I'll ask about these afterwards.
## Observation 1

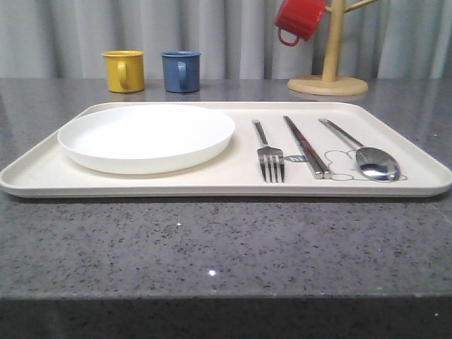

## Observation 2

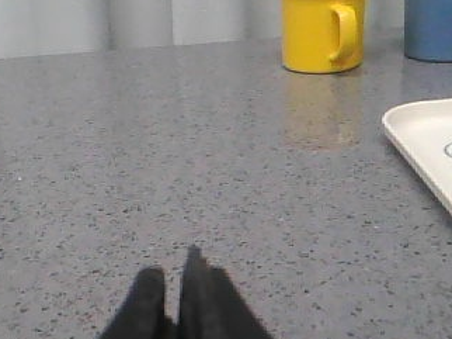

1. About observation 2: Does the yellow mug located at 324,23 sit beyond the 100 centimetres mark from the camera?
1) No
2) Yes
1) No
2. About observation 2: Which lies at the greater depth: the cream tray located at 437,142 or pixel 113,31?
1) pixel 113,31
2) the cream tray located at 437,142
1) pixel 113,31
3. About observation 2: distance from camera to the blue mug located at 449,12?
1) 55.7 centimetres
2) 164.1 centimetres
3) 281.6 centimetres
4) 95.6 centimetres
1) 55.7 centimetres
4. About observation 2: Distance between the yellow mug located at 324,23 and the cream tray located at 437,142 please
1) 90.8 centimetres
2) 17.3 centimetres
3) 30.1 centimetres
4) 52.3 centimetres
2) 17.3 centimetres
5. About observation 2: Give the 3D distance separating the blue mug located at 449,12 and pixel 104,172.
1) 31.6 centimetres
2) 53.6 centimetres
1) 31.6 centimetres
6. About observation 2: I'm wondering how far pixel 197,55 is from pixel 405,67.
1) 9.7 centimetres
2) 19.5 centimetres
2) 19.5 centimetres
